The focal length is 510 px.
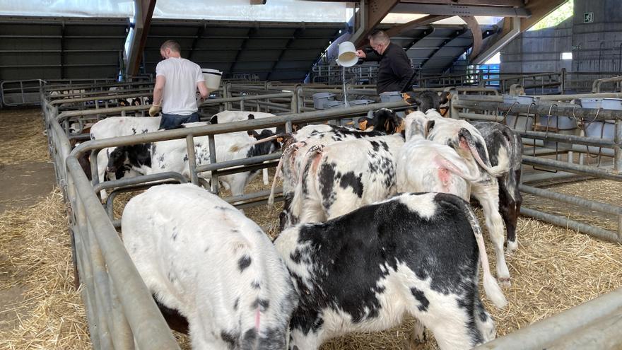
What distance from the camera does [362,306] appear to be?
93.4 inches

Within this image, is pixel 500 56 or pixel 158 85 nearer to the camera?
pixel 158 85

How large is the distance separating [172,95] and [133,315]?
5122mm

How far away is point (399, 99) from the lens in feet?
19.0

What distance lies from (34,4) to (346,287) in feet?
49.6

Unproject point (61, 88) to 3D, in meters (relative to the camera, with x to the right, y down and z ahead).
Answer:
(-5.58, -1.92, 11.43)

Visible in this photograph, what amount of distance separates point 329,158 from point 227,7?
1361 cm

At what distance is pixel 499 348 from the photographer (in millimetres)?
849

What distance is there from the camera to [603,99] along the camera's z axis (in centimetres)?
539

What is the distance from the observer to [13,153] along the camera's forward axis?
10156 millimetres

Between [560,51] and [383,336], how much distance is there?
1959 cm

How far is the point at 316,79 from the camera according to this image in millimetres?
20922

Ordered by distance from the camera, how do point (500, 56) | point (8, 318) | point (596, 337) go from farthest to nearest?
point (500, 56) → point (8, 318) → point (596, 337)

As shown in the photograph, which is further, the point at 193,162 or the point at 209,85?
the point at 209,85

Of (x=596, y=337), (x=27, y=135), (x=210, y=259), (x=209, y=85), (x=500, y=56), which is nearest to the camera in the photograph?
(x=596, y=337)

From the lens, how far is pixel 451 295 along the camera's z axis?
2242 millimetres

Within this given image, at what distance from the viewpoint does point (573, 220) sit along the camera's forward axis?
465 cm

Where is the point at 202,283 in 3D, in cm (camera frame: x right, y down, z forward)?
(-42, 42, 197)

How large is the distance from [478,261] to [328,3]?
1640cm

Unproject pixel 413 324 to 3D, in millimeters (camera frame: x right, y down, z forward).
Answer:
(620, 909, 3107)

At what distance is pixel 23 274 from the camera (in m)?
4.25

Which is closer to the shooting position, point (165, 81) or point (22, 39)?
point (165, 81)

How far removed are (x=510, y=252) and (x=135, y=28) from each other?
12257mm
